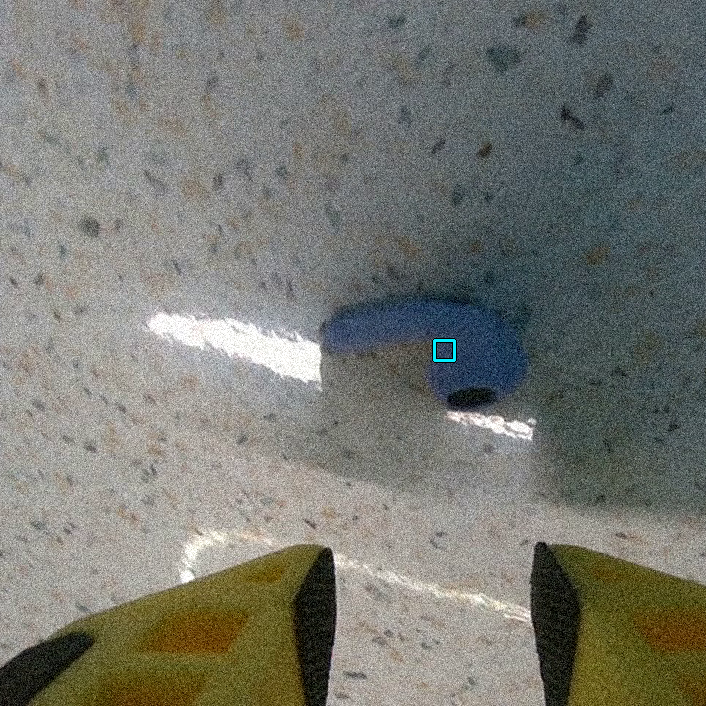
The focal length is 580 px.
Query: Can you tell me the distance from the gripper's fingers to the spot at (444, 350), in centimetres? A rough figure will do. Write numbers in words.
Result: four centimetres
